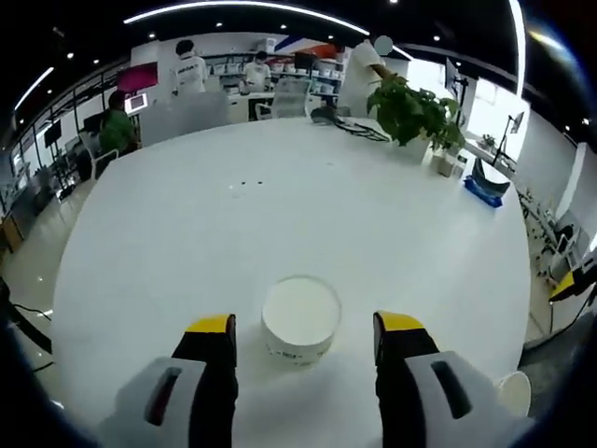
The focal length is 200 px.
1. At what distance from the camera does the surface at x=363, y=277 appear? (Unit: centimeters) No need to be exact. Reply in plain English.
Its depth is about 24 cm.
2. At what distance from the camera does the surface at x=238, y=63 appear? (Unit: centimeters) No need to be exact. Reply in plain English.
Estimated at 321 cm.
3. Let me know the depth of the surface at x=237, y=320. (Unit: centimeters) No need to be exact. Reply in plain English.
Its depth is about 18 cm.
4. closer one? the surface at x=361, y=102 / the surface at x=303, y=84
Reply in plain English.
Going with the surface at x=361, y=102.
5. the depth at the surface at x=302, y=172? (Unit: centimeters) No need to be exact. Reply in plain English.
The depth is 45 cm.
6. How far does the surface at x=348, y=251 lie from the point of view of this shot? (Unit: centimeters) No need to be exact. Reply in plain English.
27 cm from the camera.
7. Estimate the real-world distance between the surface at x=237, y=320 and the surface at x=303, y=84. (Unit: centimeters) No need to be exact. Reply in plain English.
That's roughly 240 cm.
